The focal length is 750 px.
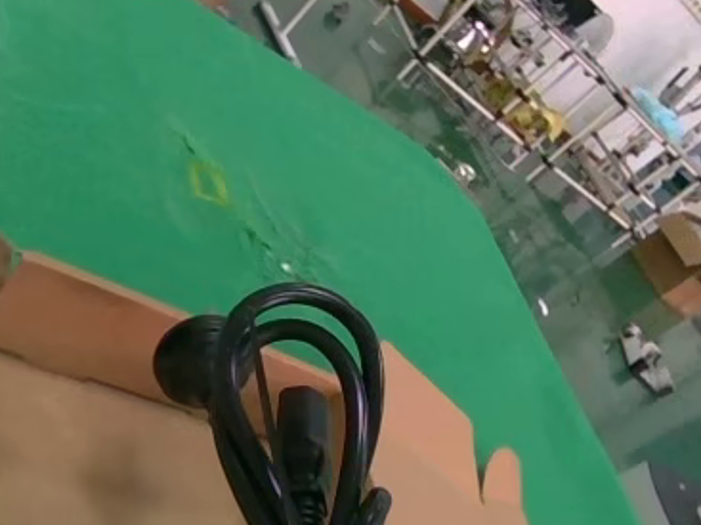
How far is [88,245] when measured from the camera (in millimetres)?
391

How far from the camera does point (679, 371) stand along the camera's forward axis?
430.7 cm

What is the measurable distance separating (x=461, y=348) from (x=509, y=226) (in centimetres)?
348.6

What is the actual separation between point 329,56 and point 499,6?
1503mm

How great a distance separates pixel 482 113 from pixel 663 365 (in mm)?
1791

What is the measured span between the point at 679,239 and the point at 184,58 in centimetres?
528.7

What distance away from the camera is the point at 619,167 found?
18.590ft

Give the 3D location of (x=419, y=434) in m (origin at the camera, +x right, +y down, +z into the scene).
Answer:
(0.038, 0.097, 0.424)

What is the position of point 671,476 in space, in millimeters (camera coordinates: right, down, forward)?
(956, 645, 2319)

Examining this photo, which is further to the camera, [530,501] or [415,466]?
[530,501]

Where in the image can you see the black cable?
(285, 407)

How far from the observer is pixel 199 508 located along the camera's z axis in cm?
32.7

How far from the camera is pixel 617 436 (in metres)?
3.14

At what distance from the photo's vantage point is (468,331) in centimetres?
66.8

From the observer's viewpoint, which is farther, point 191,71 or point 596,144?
point 596,144

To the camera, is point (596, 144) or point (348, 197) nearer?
point (348, 197)

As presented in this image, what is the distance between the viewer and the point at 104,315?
0.30 metres

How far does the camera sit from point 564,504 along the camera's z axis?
581mm
